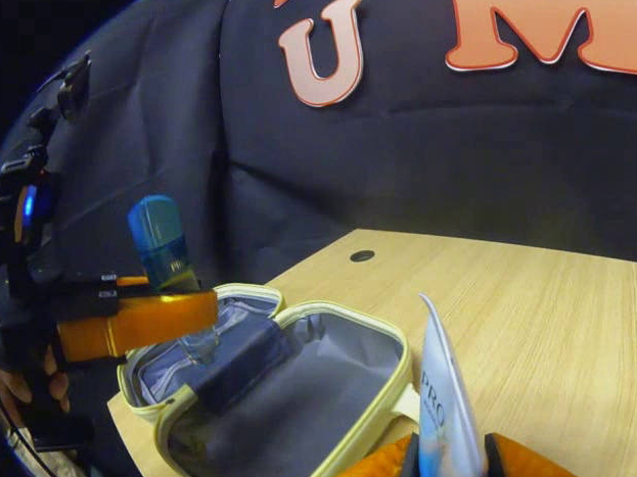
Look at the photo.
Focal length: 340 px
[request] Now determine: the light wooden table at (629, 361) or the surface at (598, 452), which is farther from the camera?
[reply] The light wooden table at (629, 361).
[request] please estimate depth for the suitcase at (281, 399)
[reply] ~35.7 cm.
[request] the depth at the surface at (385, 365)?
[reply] ~35.2 cm.
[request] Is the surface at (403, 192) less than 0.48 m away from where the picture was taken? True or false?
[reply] False.
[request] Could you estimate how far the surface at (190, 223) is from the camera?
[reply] ~99.3 cm.
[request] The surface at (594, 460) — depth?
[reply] ~14.4 cm.
